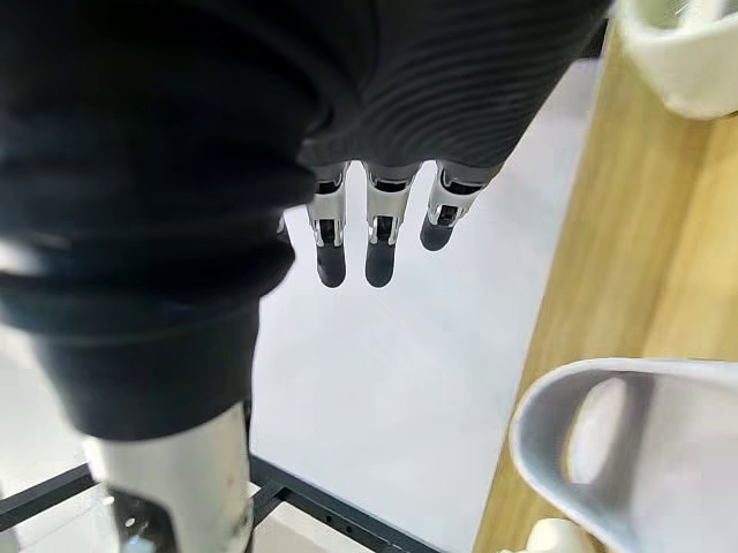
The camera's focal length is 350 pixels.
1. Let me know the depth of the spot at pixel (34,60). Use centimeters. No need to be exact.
3
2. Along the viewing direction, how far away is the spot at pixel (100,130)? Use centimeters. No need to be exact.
4
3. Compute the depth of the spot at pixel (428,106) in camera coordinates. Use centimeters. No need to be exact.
6
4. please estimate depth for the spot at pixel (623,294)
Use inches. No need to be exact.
10
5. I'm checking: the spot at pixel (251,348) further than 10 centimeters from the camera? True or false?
false
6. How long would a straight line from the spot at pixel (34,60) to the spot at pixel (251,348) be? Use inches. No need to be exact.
2
